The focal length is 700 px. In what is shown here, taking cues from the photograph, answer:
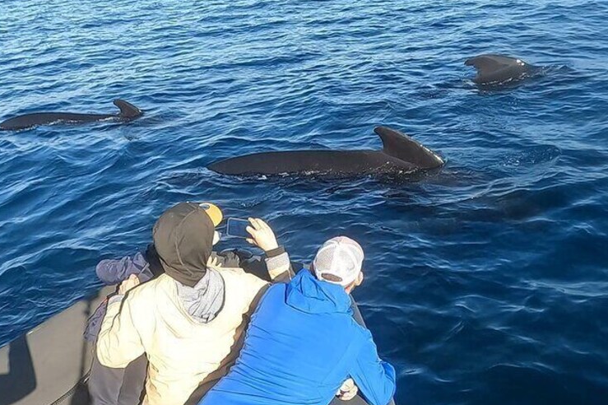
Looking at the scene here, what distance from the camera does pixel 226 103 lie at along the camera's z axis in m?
19.2

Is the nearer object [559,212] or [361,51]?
[559,212]

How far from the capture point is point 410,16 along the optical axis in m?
26.5

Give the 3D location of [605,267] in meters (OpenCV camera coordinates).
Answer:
(4.03, 0.87, 9.40)

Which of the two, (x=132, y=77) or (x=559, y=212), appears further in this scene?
(x=132, y=77)

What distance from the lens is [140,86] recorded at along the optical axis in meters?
22.2

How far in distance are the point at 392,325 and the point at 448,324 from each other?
687 millimetres

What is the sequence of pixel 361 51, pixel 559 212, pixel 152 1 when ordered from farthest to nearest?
pixel 152 1 > pixel 361 51 > pixel 559 212

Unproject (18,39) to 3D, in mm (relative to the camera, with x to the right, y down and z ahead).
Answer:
(-12172, -6927, 29910)

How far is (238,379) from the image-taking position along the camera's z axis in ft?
15.3

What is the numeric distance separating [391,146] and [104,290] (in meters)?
7.34

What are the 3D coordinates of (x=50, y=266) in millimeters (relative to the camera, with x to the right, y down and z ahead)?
(-4084, 1028, 11267)

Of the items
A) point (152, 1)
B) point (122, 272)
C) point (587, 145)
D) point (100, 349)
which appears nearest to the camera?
point (100, 349)

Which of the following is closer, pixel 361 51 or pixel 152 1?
pixel 361 51

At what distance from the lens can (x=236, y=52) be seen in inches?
959

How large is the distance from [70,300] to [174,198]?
371 centimetres

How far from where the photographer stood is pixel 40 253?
11743 mm

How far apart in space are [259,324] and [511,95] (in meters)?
13.4

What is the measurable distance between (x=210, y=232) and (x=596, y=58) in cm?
1714

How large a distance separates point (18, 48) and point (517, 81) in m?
20.4

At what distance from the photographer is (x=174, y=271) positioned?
4.74m

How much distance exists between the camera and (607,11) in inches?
958

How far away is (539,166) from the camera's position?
40.9 feet
